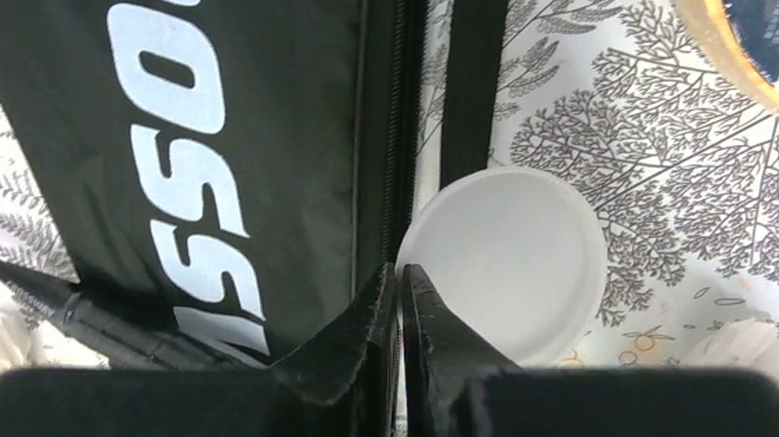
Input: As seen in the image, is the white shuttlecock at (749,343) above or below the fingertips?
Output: below
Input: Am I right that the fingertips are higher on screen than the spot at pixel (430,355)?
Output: yes
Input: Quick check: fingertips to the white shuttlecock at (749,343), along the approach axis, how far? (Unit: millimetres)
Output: 6
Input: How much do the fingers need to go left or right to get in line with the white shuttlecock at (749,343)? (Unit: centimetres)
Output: right: 12.7
